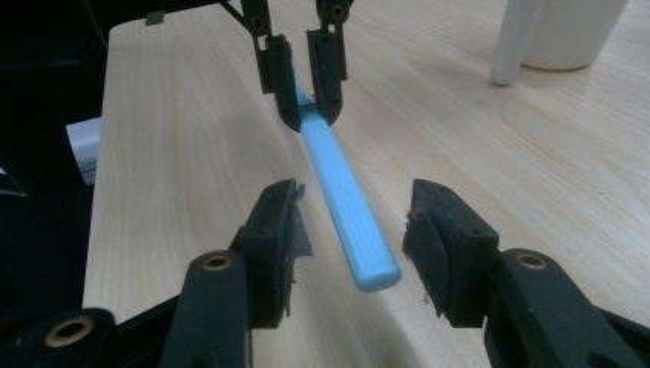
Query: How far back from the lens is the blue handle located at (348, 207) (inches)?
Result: About 4.2 in
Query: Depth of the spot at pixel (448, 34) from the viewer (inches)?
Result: About 12.1 in
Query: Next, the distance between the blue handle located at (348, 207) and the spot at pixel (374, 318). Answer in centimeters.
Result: About 4.8 cm
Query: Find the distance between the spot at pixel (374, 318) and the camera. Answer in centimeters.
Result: About 12.6 cm
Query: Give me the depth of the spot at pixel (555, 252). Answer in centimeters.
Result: About 14.0 cm
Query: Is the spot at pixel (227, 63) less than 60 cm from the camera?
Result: Yes
